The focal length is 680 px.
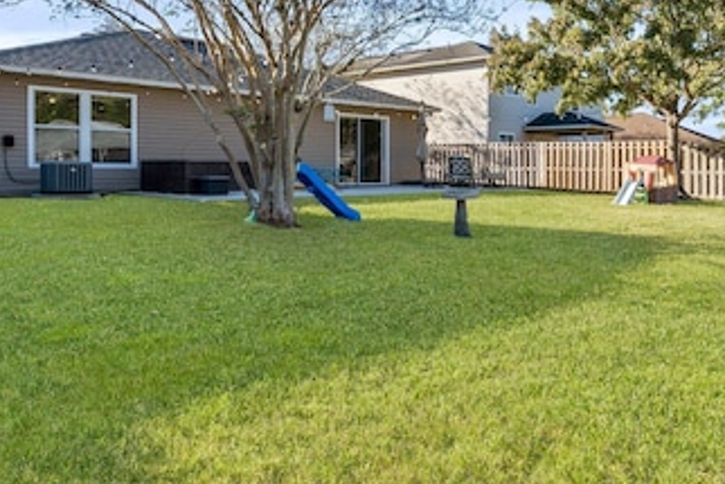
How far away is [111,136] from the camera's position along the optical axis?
1585 centimetres

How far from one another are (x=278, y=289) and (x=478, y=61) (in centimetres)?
2147

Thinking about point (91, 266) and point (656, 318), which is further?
point (91, 266)

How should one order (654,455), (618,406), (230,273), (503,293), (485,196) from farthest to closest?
(485,196) > (230,273) > (503,293) > (618,406) > (654,455)

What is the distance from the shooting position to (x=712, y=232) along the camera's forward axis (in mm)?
8309

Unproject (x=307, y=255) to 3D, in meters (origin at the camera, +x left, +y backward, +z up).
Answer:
(0.49, -6.95, -0.11)

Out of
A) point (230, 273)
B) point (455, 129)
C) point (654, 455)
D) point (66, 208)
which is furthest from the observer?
point (455, 129)

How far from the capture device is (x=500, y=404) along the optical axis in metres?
3.03

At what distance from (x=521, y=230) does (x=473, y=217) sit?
1853mm

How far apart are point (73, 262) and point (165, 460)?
14.3 feet

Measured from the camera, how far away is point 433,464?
8.33 feet

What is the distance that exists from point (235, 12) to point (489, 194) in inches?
351

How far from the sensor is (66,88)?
15.2 metres

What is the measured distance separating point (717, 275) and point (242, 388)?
4151 mm

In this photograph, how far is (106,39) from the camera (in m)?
17.4

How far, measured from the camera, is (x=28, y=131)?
49.0ft

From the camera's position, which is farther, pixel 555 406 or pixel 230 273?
pixel 230 273

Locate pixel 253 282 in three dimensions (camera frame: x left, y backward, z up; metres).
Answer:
(0.82, -5.73, -0.30)

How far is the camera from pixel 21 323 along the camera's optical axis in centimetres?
472

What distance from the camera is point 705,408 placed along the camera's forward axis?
112 inches

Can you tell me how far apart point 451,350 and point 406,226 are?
559cm

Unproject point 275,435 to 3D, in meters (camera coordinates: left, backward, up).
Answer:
(0.31, -2.89, -0.76)

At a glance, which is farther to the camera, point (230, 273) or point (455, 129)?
point (455, 129)
